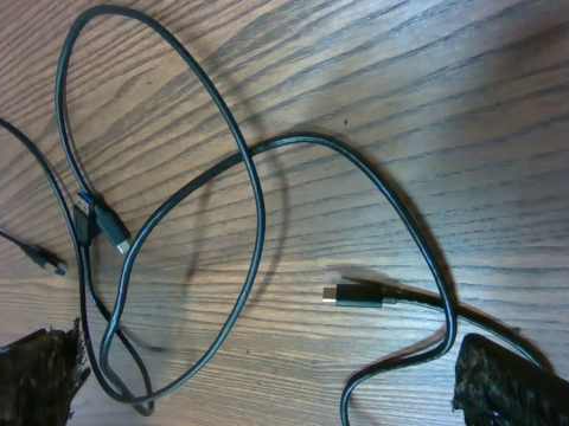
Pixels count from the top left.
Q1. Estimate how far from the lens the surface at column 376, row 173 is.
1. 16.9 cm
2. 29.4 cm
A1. 1

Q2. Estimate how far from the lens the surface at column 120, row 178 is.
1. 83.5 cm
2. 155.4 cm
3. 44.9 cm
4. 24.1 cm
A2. 4

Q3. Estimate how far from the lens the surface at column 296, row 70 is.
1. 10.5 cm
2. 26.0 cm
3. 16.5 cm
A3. 3

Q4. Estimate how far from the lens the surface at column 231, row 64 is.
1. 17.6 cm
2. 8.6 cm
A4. 1

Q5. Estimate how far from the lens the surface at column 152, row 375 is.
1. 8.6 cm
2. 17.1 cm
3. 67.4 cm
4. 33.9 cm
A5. 4

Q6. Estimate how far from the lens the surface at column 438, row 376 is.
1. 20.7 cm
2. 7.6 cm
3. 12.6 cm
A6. 1

